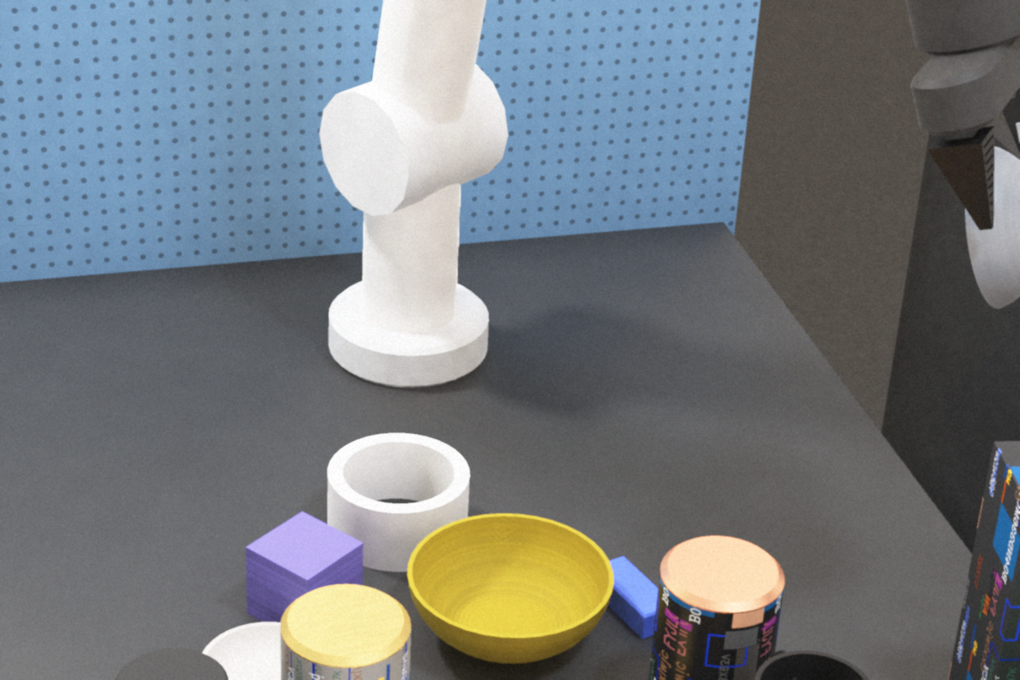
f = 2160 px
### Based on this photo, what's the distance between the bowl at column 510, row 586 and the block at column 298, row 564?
0.15 meters.

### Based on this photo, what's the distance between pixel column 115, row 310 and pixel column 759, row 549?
0.65 meters.

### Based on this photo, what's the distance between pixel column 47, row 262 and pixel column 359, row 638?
0.67 meters.

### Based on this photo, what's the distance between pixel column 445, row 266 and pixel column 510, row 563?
0.29 meters.

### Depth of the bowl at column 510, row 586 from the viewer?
1.43 meters.

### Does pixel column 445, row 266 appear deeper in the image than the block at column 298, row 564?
Yes.

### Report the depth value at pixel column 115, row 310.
1.73 meters.

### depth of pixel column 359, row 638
1.21 meters.

